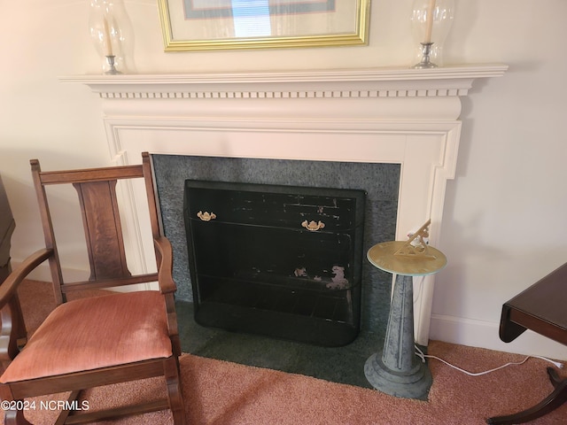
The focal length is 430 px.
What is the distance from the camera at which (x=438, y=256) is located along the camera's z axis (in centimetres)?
164

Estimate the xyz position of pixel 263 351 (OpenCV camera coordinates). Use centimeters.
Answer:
(-9, 65, 200)

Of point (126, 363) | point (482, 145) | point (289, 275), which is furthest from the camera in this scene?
point (289, 275)

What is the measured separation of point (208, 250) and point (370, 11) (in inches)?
51.1

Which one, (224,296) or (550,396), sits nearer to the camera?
(550,396)

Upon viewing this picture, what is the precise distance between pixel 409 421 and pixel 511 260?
2.56 feet

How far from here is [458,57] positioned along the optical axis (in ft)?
5.13

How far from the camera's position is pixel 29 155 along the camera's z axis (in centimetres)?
230

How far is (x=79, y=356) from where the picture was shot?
4.51ft

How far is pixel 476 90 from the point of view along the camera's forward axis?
1.59 m

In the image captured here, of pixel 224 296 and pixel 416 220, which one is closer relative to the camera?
pixel 416 220

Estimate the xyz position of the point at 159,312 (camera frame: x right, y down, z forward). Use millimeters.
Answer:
(-463, 374, 1597)

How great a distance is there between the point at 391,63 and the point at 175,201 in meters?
1.22

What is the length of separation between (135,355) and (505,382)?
1474 mm

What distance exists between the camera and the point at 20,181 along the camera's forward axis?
2426mm

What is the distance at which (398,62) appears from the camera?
63.6 inches

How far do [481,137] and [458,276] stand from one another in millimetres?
621

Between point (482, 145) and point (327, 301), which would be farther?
point (327, 301)

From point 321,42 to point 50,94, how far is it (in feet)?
4.55

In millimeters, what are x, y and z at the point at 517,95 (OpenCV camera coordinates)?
(857, -429, 1558)

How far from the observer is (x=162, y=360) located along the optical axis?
1.41m

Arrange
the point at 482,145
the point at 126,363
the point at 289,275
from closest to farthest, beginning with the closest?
the point at 126,363 < the point at 482,145 < the point at 289,275

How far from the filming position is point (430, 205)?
5.77 ft
